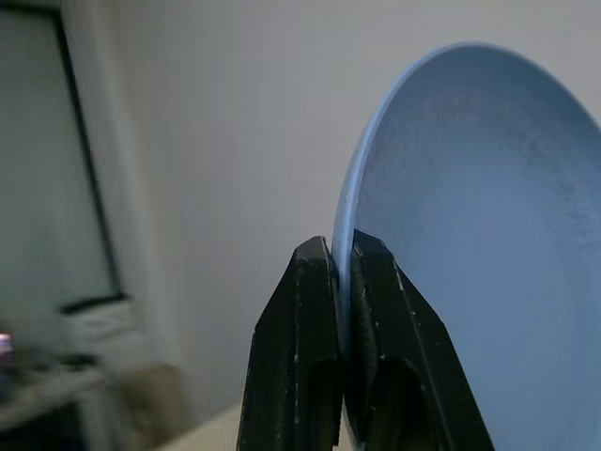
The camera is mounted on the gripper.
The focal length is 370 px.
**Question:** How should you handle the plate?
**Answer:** Keep a firm, steady grip on its rim and move it slowly so it doesn't slip or knock into anything.

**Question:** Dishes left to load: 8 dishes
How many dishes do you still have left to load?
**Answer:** 8 dishes

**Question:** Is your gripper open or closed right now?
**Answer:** Closed on the plate's rim

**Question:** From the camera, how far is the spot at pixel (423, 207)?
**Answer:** About 131 millimetres.

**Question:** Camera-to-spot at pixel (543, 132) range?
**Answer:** About 167 millimetres.

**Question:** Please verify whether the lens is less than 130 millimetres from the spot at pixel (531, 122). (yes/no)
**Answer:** No.

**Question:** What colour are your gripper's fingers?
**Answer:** Black

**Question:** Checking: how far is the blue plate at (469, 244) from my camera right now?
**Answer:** About 142 millimetres.

